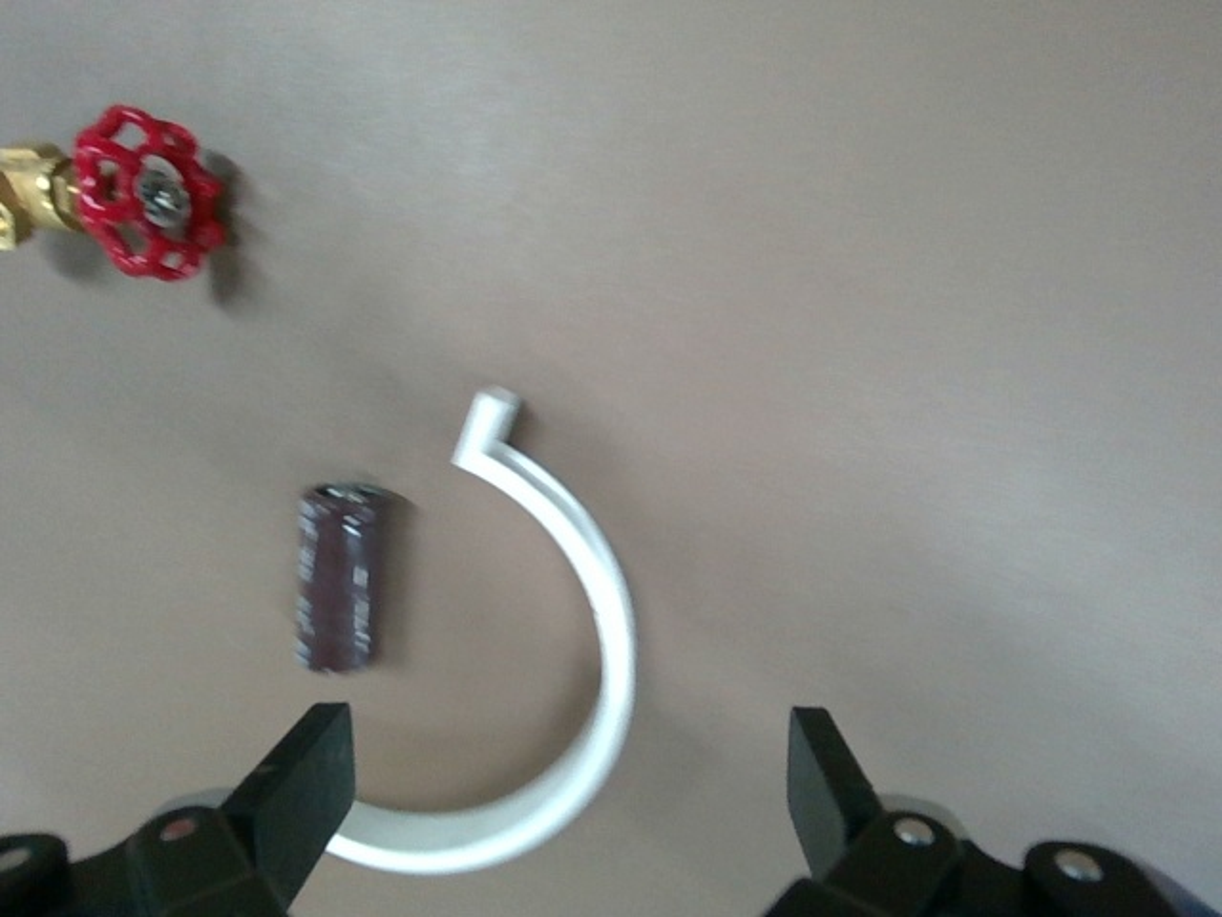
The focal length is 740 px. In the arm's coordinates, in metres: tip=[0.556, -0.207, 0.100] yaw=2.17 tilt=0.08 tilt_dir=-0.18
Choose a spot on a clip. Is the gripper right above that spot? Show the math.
Clip: pixel (615, 633)
Where the gripper would land: (599, 618)
Error right in the image ≈ 0.005 m
Error up in the image ≈ -0.006 m
Image right, in the arm's axes = (cos(yaw), sin(yaw)) = (cos(2.17), sin(2.17)) = (-0.564, 0.826)
Image up, in the arm's axes = (-sin(yaw), cos(yaw)) = (-0.826, -0.564)
Move = error right * image right + error up * image up = 0.005 * (-0.564, 0.826) + (-0.006) * (-0.826, -0.564) = (0.002, 0.008) m
Goal = tip + move = (0.556, -0.207) + (0.002, 0.008) = (0.558, -0.199) m
Distance to move = sqrt(0.002^2 + 0.008^2) = 0.008 m
Lined up (within 0.02 m)? 0.008 < 0.02, so yes
